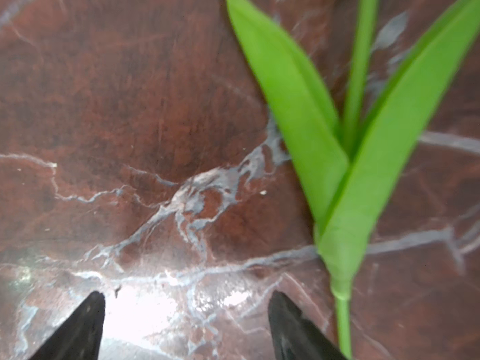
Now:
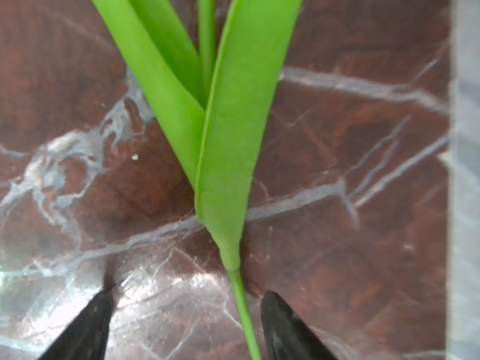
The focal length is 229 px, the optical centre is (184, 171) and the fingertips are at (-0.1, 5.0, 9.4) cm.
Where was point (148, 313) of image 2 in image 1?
[252, 329]
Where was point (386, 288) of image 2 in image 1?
out of view
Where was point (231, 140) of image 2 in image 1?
[367, 190]
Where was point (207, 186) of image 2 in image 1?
[340, 225]
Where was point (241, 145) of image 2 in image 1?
[373, 194]
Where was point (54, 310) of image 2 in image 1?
[173, 315]
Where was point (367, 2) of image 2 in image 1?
out of view
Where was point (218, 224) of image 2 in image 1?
[341, 257]
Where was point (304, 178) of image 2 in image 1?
[412, 223]
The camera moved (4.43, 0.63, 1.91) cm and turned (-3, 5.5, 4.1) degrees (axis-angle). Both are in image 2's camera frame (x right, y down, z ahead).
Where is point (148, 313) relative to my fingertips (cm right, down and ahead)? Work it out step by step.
In image 1: (252, 329)
Lens distortion: small
Without the rotation = (252, 329) rotated by (3, -5.5, -4.1) degrees = (237, 304)
Parallax in x = 237 - 148 = 89 px
Pixels from centre = 237 - 184 = 53 px
Depth = (focal length * move right - pixels from centre * move ahead) / parallax = (229 * 4.43 - 53 * 1.91) / 89 = (1014.47 - 101.23) / 89 = 913.24 / 89 = 10.3 cm
Right of the camera ~ -1.6 cm
Down from the camera ~ 6.0 cm
Offset = (right, down, depth) - fingertips = (-1.6, 6.0, 10.3) - (-0.1, 5.0, 9.4) = (-1.5, 1.0, 0.9) cm
Between the fingers? maybe
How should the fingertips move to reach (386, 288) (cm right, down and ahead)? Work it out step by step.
In image 1: out of view, so can't triangulate
Depth ~ 11.0 cm
Right of the camera ~ 9.7 cm
Down from the camera ~ 5.3 cm
Offset = (right, down, depth) - fingertips = (9.7, 5.3, 11.0) - (-0.1, 5.0, 9.4) = (9.8, 0.3, 1.6) cm
Between the fingers? no
